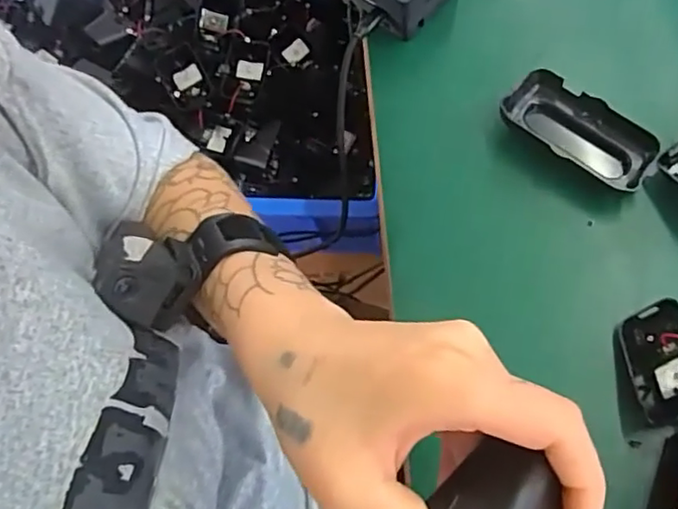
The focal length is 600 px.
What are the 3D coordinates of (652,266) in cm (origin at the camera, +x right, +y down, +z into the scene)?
(21.1, 0.8, 37.6)

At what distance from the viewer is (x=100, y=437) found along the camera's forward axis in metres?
0.255

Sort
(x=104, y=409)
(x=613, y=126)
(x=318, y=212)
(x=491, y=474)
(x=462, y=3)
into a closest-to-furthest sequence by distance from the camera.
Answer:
(x=491, y=474), (x=104, y=409), (x=613, y=126), (x=462, y=3), (x=318, y=212)

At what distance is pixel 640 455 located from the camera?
34.0 centimetres

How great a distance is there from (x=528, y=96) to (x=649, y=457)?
25.4cm

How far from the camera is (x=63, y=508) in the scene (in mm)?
237

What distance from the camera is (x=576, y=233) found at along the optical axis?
395mm

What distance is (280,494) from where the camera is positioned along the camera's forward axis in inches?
14.89

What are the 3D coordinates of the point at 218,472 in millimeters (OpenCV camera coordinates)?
(-67, 126, 372)

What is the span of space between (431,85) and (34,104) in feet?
0.948

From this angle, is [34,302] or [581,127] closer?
[34,302]

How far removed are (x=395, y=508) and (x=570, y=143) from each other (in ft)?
1.027

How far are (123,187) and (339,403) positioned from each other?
18.9 cm

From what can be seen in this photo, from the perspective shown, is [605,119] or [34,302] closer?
[34,302]

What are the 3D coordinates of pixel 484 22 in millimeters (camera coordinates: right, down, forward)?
(121, -192, 469)

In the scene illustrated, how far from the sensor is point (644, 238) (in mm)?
383

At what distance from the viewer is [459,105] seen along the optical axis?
17.99 inches

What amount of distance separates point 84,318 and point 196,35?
1.625ft

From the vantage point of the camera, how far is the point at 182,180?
0.358m

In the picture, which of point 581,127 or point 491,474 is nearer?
point 491,474

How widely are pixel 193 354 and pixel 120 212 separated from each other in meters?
0.103

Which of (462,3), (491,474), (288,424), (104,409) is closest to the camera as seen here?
(491,474)

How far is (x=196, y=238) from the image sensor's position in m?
0.328
